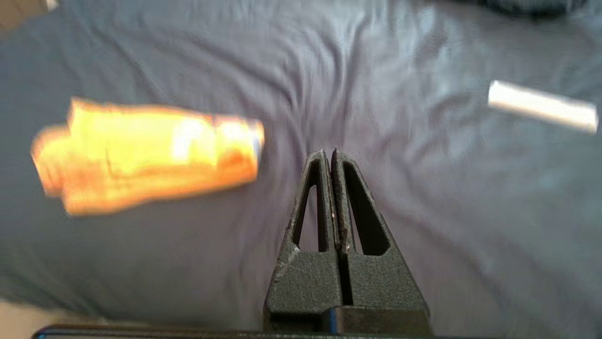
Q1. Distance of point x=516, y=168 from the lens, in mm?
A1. About 460 millimetres.

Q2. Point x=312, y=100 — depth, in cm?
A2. Approximately 53.3 centimetres.

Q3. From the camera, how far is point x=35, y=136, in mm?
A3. Estimated at 446 millimetres.

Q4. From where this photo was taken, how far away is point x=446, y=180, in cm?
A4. 44.4 centimetres or so.

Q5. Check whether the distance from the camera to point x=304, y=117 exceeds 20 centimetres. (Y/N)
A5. Y

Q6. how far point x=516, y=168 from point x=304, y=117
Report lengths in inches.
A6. They're about 13.4 inches apart.

